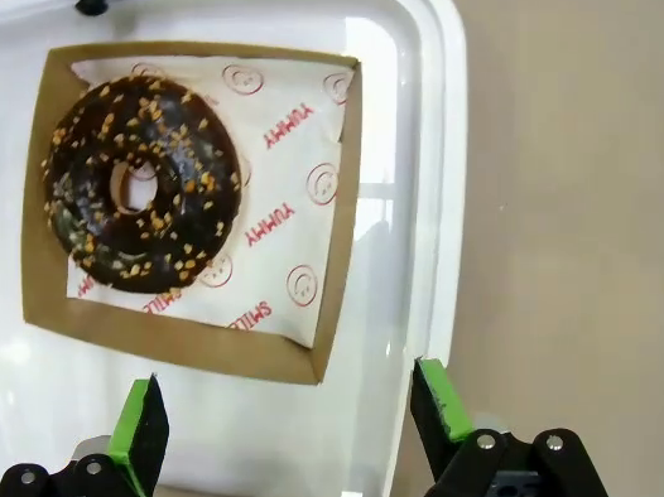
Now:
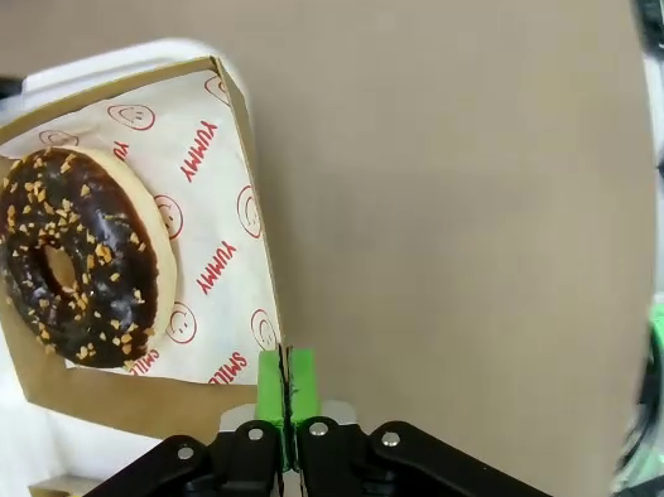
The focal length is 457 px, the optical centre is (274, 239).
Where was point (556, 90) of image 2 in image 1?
out of view
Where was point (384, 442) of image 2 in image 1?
on the gripper
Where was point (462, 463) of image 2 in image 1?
on the gripper
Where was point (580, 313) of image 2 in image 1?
out of view
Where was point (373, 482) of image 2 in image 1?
on the gripper
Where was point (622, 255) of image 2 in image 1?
out of view
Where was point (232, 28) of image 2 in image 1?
out of view
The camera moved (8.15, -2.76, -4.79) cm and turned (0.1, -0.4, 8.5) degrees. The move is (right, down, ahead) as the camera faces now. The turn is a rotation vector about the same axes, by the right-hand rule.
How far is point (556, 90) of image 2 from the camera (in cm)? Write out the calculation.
In image 1: out of view, so can't triangulate
Depth ≈ 21.7 cm
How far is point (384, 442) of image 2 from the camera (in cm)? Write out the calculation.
In image 1: it moves with the camera, so can't triangulate
Depth ≈ 9.9 cm
